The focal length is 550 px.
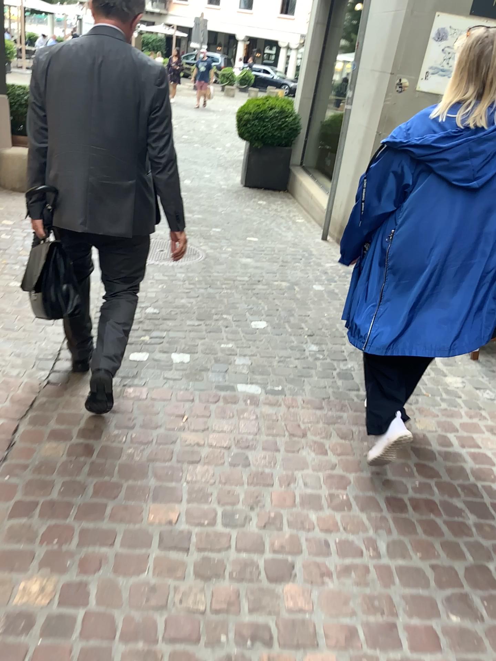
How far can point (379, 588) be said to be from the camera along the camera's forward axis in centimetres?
162

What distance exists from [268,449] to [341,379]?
761 millimetres

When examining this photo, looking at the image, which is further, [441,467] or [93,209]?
[441,467]

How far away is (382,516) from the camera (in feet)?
6.28

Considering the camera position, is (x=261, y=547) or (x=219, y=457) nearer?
(x=261, y=547)

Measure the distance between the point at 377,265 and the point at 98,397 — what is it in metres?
1.17

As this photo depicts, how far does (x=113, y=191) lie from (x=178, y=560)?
1293 millimetres

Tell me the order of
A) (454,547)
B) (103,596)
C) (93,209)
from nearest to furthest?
(103,596) < (454,547) < (93,209)

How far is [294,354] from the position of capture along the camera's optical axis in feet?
9.92

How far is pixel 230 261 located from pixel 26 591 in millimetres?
3209

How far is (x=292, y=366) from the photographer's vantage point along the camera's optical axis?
289 cm

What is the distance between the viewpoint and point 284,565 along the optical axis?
1665mm

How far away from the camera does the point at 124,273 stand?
2221mm

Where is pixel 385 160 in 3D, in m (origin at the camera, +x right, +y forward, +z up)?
(0.47, 1.87, 0.56)

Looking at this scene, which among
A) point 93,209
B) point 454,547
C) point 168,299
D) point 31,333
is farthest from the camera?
point 168,299

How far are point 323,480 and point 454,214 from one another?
1.06 metres

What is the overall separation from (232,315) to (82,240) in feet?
4.86

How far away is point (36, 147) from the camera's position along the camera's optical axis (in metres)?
2.03

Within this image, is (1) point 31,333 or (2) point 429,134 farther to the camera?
(1) point 31,333

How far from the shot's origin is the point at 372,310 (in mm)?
1929

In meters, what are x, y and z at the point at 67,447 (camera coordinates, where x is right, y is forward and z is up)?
(-0.68, 2.08, -0.47)

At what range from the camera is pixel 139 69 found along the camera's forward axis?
1946 mm

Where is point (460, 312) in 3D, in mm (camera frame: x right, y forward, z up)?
(715, 1849, 37)
